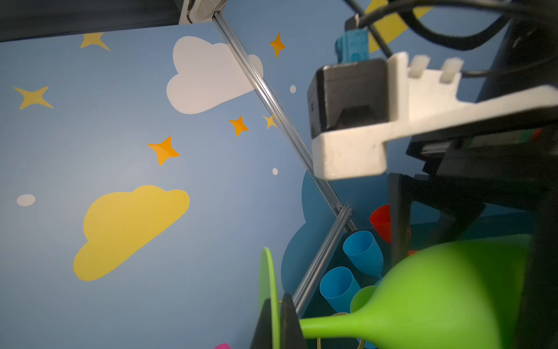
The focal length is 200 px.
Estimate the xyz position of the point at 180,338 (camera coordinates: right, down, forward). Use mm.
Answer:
(-216, 307, 448)

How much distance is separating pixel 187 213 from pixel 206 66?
447mm

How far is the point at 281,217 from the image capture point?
2.277 feet

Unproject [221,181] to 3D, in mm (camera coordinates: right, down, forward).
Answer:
(-160, -35, 583)

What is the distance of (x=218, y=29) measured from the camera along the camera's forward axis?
695 millimetres

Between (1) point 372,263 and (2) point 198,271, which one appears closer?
(1) point 372,263

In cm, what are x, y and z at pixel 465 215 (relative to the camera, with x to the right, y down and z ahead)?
(13.2, 1.3, 13.5)

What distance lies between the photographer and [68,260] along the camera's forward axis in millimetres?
368

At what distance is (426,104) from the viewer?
0.070 m

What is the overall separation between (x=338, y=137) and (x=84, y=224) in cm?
51.6

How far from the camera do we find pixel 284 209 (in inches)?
27.89

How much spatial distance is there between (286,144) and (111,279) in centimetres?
63.9

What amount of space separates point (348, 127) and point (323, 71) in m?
0.021

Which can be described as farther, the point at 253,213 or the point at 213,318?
the point at 253,213

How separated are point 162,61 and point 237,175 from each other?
0.361 meters

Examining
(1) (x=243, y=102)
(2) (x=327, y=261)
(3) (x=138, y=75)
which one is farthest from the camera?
(2) (x=327, y=261)

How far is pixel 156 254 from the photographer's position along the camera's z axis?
45.2 cm

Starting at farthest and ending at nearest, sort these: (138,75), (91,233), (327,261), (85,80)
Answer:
(327,261)
(138,75)
(85,80)
(91,233)

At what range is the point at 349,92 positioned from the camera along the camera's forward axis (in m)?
0.069

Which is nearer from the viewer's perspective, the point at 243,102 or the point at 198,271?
the point at 198,271

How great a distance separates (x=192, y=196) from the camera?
1.724ft

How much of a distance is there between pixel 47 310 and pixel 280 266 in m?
0.522

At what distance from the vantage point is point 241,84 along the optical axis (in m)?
0.709
